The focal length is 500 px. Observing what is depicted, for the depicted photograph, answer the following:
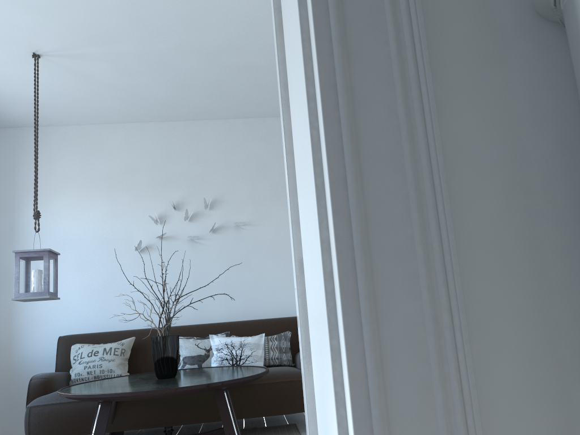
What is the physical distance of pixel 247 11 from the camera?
3.32m

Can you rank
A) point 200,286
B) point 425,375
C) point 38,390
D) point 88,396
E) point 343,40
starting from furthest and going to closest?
point 200,286 > point 38,390 > point 88,396 > point 343,40 > point 425,375

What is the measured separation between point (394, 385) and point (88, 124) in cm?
481

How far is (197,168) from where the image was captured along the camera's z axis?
4.87 meters

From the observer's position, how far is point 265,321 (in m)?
4.40

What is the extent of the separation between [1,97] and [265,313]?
2911 mm

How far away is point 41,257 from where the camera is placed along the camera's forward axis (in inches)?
128

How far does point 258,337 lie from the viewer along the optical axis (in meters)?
4.11

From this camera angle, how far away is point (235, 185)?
4868 mm

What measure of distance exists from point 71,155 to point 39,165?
31 cm

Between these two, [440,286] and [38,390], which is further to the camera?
[38,390]

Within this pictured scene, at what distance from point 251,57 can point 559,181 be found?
3.38 metres

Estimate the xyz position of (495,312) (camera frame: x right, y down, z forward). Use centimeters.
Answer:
(31, 15, 76)

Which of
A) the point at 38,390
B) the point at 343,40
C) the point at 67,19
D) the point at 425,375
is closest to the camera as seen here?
the point at 425,375

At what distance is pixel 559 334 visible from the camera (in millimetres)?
766

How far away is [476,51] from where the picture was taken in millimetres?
856

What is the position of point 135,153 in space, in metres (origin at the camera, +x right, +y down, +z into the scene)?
(-1.49, -0.62, 4.85)

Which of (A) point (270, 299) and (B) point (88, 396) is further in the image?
(A) point (270, 299)

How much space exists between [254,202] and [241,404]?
1981mm

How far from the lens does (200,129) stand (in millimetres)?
4955

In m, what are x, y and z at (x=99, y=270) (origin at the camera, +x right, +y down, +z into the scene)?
(-1.74, 0.48, 4.59)

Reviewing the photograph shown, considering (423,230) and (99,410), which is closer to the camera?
(423,230)

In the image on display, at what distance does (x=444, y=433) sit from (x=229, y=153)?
443 cm
